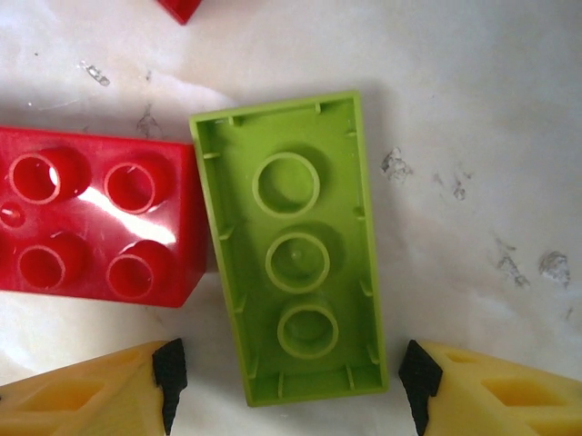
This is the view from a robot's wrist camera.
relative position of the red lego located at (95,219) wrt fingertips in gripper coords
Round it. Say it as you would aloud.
Left by four centimetres, then up by four centimetres, then back by one centimetre.

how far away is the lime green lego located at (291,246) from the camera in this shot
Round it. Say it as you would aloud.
Eight centimetres.

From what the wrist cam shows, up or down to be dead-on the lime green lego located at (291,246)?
Up.

